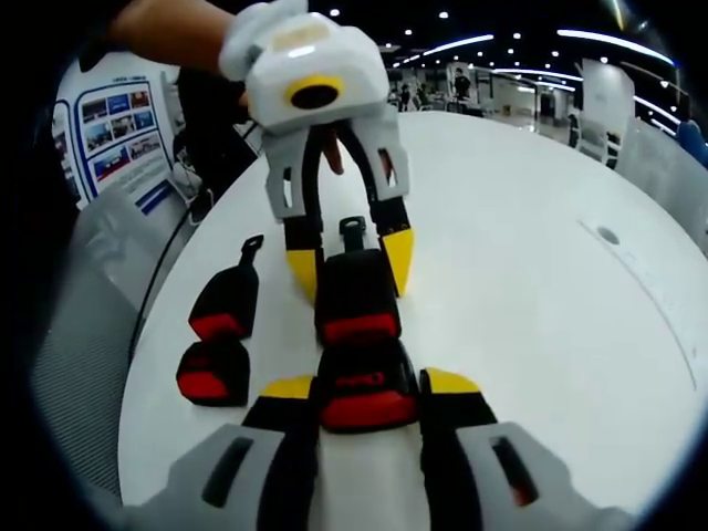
1. Of the two, the surface at (309, 110) and the surface at (401, 267), which is closest to the camera?
surface at (309, 110)
2. What distance separates the surface at (499, 294) from the surface at (429, 312), in meters?
0.058
3. For this image, determine the depth of the surface at (499, 294). Answer in meters.
0.155
4. Is it the surface at (248, 188) or the surface at (379, 422) that's closer to the camera?
surface at (379, 422)
5. What's farther from the viewpoint: the surface at (429, 312) or the surface at (491, 257)?
surface at (491, 257)
